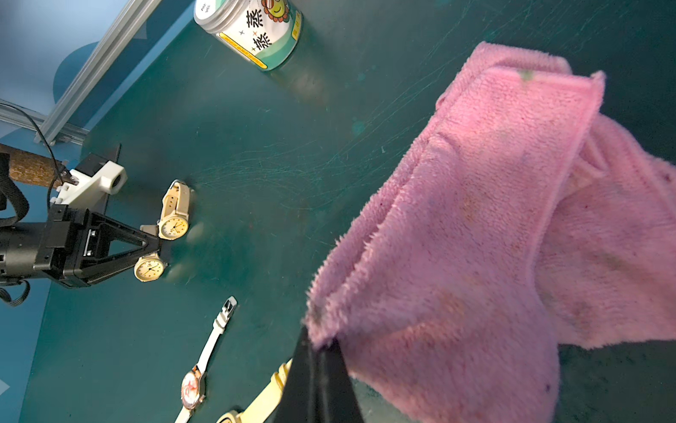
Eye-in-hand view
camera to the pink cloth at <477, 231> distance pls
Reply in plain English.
The z-distance from the camera to the pink cloth at <477, 231> is 15.0 cm.

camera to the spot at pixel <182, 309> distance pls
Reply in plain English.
The z-distance from the camera to the spot at pixel <182, 309> is 32.5 cm.

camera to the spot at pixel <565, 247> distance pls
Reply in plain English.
The z-distance from the camera to the spot at pixel <565, 247> is 14.9 cm.

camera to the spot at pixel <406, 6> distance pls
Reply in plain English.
The z-distance from the camera to the spot at pixel <406, 6> is 24.2 cm.

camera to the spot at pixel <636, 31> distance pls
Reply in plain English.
The z-distance from the camera to the spot at pixel <636, 31> is 16.1 cm.

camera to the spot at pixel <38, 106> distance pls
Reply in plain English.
The z-distance from the camera to the spot at pixel <38, 106> is 65.3 cm.

